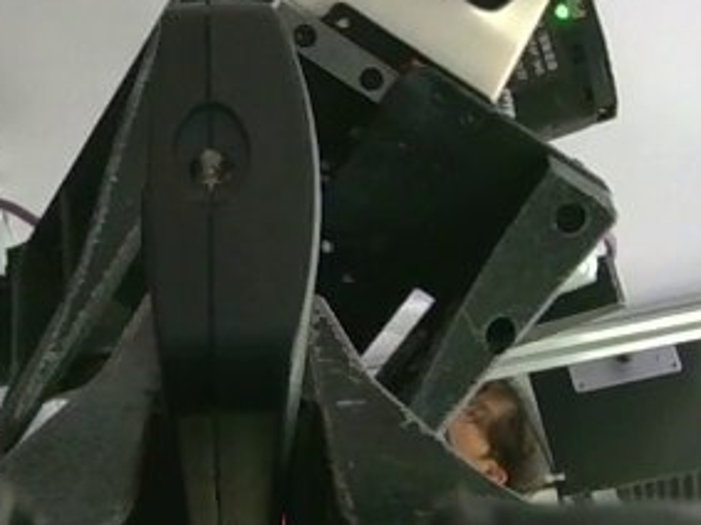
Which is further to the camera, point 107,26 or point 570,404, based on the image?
point 570,404

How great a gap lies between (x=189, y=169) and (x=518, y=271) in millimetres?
167

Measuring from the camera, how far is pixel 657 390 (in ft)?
3.624

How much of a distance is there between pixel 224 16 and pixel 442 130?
163mm

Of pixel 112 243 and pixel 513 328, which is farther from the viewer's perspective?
pixel 513 328

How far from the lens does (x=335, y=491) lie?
0.076 metres

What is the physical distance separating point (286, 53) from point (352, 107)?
16.5 centimetres

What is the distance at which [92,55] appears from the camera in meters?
0.776

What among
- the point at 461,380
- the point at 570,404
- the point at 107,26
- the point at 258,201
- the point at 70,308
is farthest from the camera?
the point at 570,404

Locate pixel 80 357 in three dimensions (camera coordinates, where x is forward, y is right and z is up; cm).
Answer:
(19.4, -5.5, -1.9)

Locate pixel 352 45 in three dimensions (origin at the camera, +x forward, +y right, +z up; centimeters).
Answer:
(23.7, 0.0, 5.3)

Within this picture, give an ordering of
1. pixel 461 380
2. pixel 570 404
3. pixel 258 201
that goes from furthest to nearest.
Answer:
pixel 570 404
pixel 461 380
pixel 258 201

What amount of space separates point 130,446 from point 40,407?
0.110 meters

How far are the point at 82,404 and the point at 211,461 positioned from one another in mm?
18

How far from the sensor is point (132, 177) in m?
0.207

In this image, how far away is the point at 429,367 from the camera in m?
0.225

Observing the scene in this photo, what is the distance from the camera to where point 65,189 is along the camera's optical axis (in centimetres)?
24.2

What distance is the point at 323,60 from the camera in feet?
0.764

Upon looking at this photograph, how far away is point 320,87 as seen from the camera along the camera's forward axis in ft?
0.780

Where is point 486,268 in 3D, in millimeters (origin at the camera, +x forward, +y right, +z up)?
(231, 31, -1)

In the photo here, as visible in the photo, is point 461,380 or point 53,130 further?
point 53,130

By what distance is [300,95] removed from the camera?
78mm
